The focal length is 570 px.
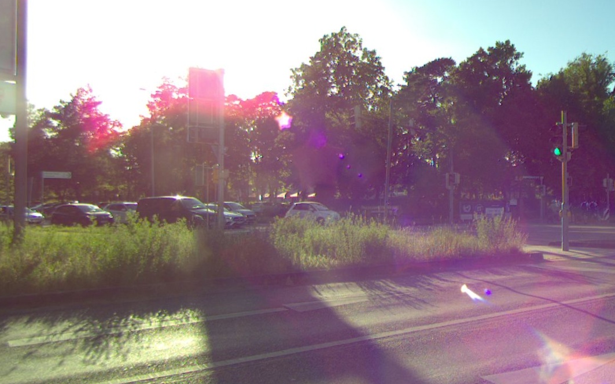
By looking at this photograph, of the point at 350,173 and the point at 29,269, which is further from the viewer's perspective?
the point at 350,173

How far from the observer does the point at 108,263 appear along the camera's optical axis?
8191mm

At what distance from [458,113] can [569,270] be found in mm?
53610

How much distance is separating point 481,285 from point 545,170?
51.7m

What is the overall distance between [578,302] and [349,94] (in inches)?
1830

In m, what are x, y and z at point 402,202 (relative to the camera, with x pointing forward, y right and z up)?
(66.95, 11.48, -1.22)

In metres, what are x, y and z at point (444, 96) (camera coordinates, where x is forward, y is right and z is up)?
(61.90, 15.32, 10.23)

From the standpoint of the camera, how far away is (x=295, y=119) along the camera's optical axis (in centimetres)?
5436

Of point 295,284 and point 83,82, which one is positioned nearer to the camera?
point 295,284

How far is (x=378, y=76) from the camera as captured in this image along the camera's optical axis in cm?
5685

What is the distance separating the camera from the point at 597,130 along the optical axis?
53500 mm

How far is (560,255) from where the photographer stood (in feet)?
39.8

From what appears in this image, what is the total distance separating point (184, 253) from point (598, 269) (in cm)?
716

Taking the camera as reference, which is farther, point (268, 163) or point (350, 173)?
point (268, 163)

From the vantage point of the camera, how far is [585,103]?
54.2m

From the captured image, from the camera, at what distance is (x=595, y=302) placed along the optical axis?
7.01m

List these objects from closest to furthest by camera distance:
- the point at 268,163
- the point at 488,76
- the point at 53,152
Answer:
the point at 488,76
the point at 53,152
the point at 268,163

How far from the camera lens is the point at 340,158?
55.6 m

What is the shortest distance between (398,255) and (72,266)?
5.47 metres

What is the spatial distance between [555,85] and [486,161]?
10.3 meters

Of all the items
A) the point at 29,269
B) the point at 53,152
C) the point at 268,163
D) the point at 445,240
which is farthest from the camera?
the point at 268,163

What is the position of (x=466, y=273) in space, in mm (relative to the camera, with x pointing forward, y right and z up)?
(9729, 2805, -1372)

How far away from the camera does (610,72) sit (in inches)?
2422
